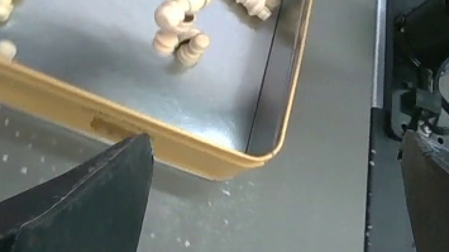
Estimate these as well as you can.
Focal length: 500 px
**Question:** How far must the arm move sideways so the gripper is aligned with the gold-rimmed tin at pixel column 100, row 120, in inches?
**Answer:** Just about 3.7 inches to the left.

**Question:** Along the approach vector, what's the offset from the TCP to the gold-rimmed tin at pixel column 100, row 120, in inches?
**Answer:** I'd say 2.9 inches.

